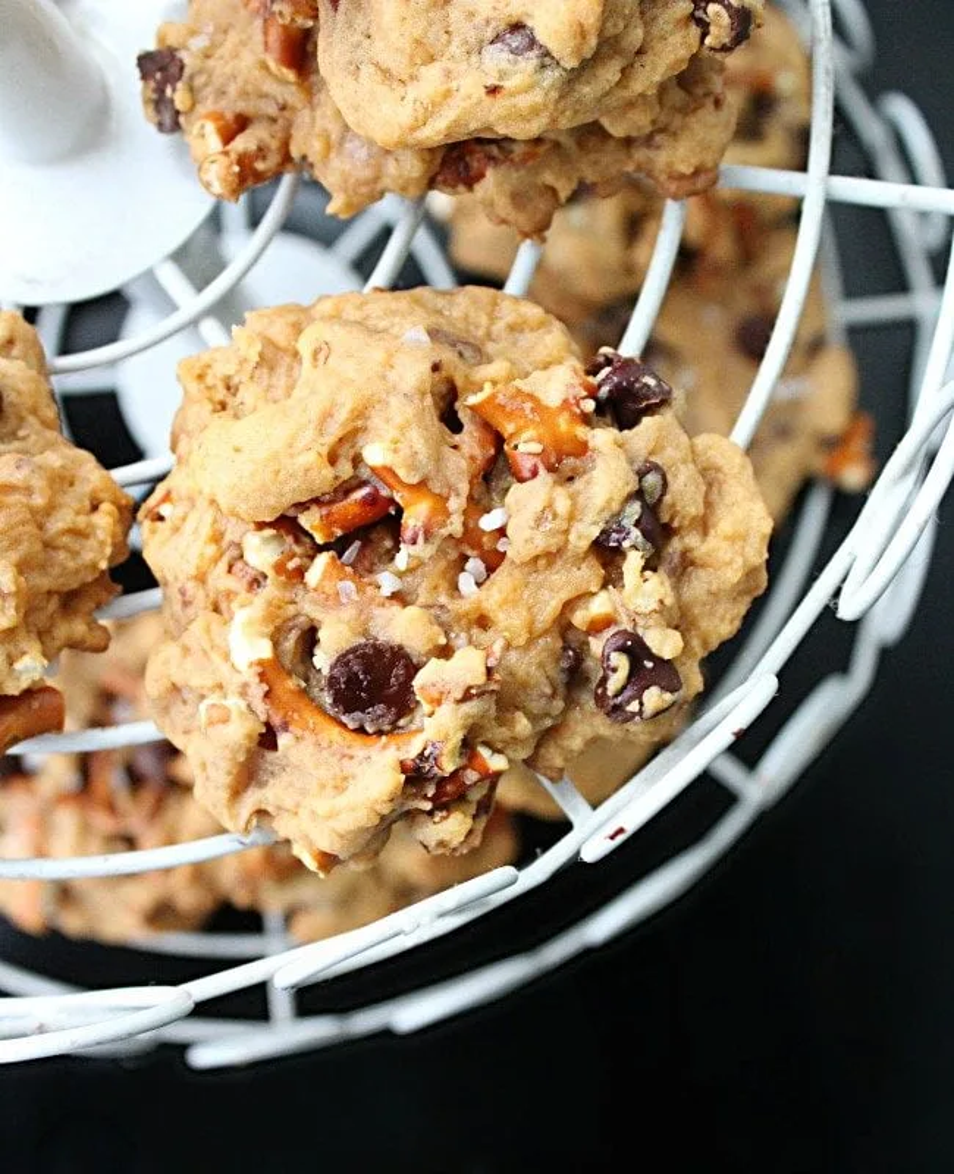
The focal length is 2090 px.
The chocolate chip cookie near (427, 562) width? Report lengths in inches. Roughly 2.8 inches.
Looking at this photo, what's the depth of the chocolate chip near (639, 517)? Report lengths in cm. It's about 23.3 centimeters away.
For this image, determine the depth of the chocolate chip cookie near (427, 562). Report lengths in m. 0.233 meters.
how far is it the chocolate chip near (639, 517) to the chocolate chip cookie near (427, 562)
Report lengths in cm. They're about 2.4 centimeters apart.
